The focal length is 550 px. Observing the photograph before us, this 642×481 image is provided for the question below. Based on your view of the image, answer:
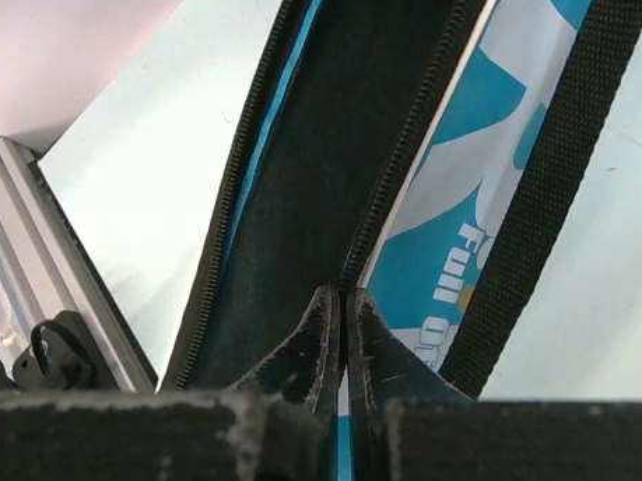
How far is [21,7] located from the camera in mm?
459

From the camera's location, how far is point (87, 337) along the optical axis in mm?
407

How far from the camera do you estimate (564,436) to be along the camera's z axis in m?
0.03

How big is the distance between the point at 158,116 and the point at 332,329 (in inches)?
14.79

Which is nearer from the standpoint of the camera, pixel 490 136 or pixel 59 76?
pixel 490 136

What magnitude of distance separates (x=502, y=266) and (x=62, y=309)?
36.6cm

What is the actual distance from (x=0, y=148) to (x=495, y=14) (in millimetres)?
518

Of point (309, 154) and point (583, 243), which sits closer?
point (309, 154)

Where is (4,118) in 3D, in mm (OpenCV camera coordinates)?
(-292, -113, 516)

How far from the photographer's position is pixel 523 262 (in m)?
0.17

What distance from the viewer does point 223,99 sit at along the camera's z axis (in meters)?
0.41

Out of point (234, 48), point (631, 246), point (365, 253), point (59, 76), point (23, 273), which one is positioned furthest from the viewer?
point (59, 76)

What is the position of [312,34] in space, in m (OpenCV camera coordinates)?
(-0.002, -0.063, 0.166)

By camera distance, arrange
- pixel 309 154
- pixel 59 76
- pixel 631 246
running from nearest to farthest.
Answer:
pixel 309 154, pixel 631 246, pixel 59 76

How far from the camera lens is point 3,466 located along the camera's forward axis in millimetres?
33

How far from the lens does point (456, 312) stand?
0.576 feet

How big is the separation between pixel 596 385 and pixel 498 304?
124 millimetres

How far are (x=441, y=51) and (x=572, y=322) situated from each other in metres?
0.19

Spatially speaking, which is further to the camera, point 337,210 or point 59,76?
point 59,76

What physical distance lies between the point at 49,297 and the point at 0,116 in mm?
192

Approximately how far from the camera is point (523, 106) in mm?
164

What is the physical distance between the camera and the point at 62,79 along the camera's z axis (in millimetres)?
520

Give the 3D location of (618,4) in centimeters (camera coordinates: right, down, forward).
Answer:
(9.1, -7.2, 16.1)
